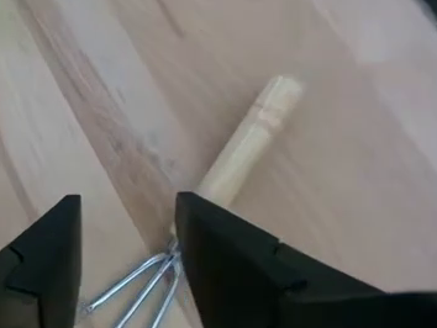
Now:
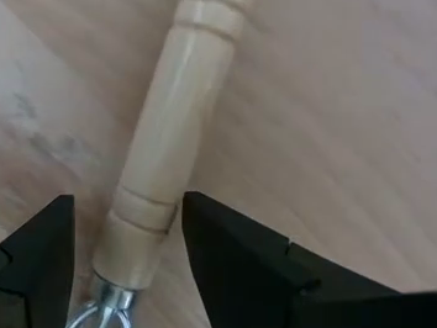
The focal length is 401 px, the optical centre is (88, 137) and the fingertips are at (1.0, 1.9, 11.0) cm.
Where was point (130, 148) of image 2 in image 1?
[205, 175]
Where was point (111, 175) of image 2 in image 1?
[189, 187]
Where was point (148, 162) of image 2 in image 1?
[214, 184]
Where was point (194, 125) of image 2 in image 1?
[242, 169]
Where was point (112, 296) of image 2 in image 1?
[170, 253]
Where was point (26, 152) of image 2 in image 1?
[146, 162]
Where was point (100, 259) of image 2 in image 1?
[174, 228]
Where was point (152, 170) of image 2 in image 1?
[215, 190]
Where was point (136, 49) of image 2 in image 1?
[220, 125]
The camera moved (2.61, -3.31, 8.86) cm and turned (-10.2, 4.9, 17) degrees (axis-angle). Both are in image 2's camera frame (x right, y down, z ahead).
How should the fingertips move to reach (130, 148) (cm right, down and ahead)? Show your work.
Same point in image 1: (205, 175)
Lens distortion: small
With the camera's turn undone = (205, 175) rotated by (10.2, -4.9, -17) degrees = (165, 74)
Disparity in y = 74 - 148 = -74 px
Pixels from centre = 74 - 137 = -63 px
Depth = (focal length * move down - pixels from centre * move ahead) / disparity = (401 * (-3.31) - (-63) * 8.86) / (-74) = (-1327.31 - (-558.18)) / (-74) = -769.13 / (-74) = 10.4 cm
Right of the camera = (x - centre x) * depth / focal length = (130 - 88) * 10.4 / 401 = 1.1 cm
Down from the camera = (y - centre y) * depth / focal length = (148 - 137) * 10.4 / 401 = 0.3 cm
Offset = (right, down, depth) - fingertips = (1.1, 0.3, 10.4) - (1.0, 1.9, 11.0) = (0.1, -1.6, -0.6) cm
Would the fingertips close on that exact spot? maybe
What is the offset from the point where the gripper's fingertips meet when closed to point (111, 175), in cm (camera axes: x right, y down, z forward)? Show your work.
Same point in image 1: (189, 187)
Lens distortion: small
With the camera's turn undone = (189, 187) rotated by (10.2, -4.9, -17) degrees = (153, 90)
Disparity in y = 90 - 175 = -85 px
Pixels from centre = 90 - 137 = -47 px
Depth = (focal length * move down - pixels from centre * move ahead) / disparity = (401 * (-3.31) - (-47) * 8.86) / (-85) = (-1327.31 - (-416.42)) / (-85) = -910.89 / (-85) = 10.7 cm
Right of the camera = (x - centre x) * depth / focal length = (111 - 88) * 10.7 / 401 = 0.6 cm
Down from the camera = (y - centre y) * depth / focal length = (175 - 137) * 10.7 / 401 = 1.0 cm
Offset = (right, down, depth) - fingertips = (0.6, 1.0, 10.7) - (1.0, 1.9, 11.0) = (-0.4, -0.9, -0.3) cm
Would the fingertips close on that exact spot? yes
